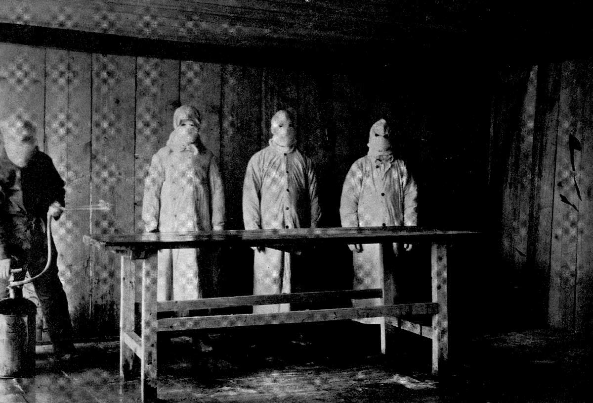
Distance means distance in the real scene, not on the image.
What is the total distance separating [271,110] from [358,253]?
5.55 ft

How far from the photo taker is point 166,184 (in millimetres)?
5199

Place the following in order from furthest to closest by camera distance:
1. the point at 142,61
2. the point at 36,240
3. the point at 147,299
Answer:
the point at 142,61 → the point at 36,240 → the point at 147,299

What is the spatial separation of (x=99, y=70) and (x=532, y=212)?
4.48 metres

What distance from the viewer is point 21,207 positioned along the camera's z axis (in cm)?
441

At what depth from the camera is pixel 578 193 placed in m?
5.59

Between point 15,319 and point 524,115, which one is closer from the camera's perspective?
point 15,319

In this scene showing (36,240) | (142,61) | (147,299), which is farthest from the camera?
(142,61)

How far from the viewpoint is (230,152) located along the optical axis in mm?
5883

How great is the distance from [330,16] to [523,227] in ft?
10.3

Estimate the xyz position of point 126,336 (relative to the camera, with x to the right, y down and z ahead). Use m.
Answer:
(-1.14, 0.90, 3.98)

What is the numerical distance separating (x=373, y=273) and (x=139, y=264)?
2182mm

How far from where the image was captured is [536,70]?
612 cm

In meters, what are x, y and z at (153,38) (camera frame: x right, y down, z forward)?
(-1.29, -1.46, 5.36)

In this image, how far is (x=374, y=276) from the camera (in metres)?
5.52

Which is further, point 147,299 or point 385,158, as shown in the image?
point 385,158

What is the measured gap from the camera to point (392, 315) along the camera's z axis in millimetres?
4234

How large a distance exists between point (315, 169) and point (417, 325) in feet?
6.15

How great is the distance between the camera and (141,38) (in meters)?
5.35

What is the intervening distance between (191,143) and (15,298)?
193cm

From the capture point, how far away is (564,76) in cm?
583

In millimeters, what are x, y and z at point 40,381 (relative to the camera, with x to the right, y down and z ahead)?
(-1680, 1183, 3914)
